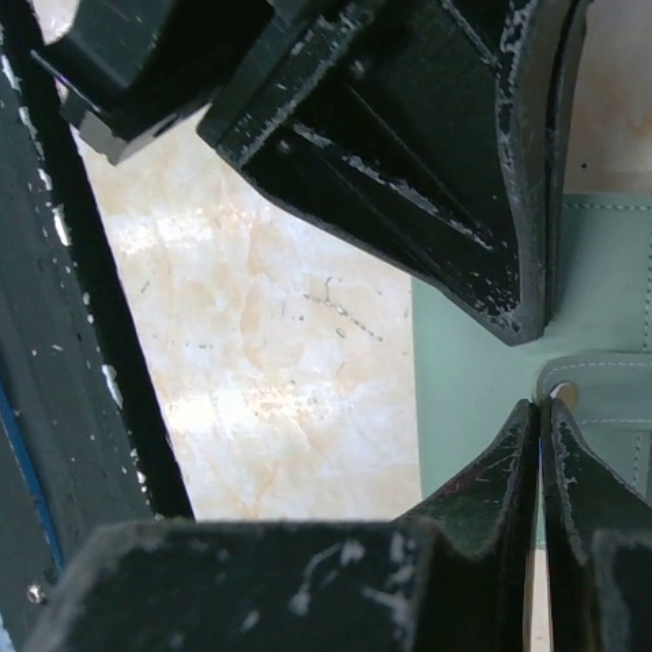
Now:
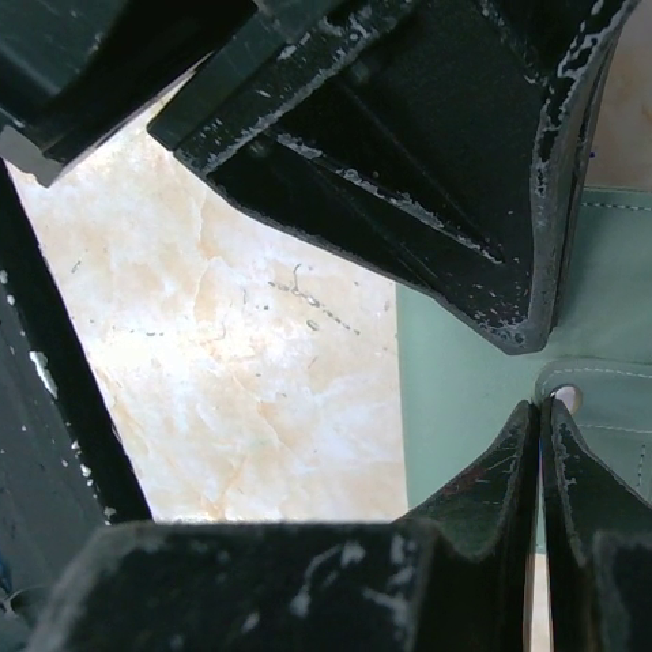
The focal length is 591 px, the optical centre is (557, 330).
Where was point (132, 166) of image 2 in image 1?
[195, 196]
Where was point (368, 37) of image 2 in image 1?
[354, 29]
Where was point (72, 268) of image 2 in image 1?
[142, 289]
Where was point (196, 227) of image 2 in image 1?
[245, 248]
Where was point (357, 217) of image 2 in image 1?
[366, 209]
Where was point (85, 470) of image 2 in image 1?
[140, 476]
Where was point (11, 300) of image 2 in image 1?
[91, 319]
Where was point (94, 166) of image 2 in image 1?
[163, 196]
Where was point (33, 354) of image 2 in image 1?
[105, 367]
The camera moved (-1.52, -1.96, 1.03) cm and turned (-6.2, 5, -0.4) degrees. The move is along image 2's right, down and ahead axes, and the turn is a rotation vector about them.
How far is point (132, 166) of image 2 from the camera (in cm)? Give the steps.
Same point in image 1: (195, 196)
Lens distortion: small
Corrected for the turn = (195, 196) rotated by (6.2, -5, 0.4) degrees = (107, 113)
Shift in y = 113 - 166 = -53 px
Pixels from centre = 113 - 330 = -217 px
Depth = (focal length · move down - pixels from centre · move ahead) / shift = (591 · (-1.96) - (-217) · 1.03) / (-53) = (-1158.36 - (-223.51)) / (-53) = -934.85 / (-53) = 17.6 cm
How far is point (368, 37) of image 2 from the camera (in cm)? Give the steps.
Same point in image 1: (354, 29)
Lens distortion: small
Corrected for the turn = (354, 29) rotated by (6.2, -5, 0.4) degrees = (281, -72)
Shift in y = -72 - 37 = -109 px
Pixels from centre = -72 - 330 = -402 px
Depth = (focal length · move down - pixels from centre · move ahead) / shift = (591 · (-1.96) - (-402) · 1.03) / (-109) = (-1158.36 - (-414.06)) / (-109) = -744.3 / (-109) = 6.8 cm
